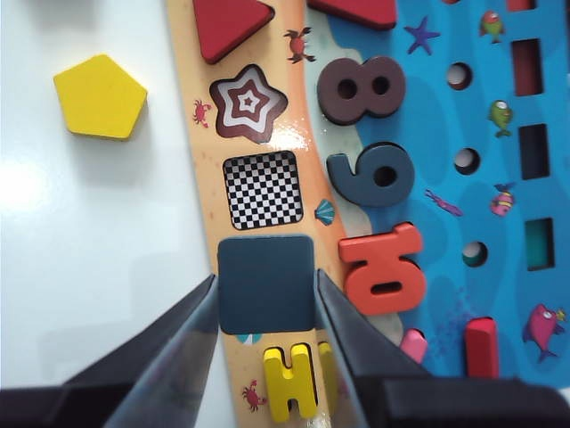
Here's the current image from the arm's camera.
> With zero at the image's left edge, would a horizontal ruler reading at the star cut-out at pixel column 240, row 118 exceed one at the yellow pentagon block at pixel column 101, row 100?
yes
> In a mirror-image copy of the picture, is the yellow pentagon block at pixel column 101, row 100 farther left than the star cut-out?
no
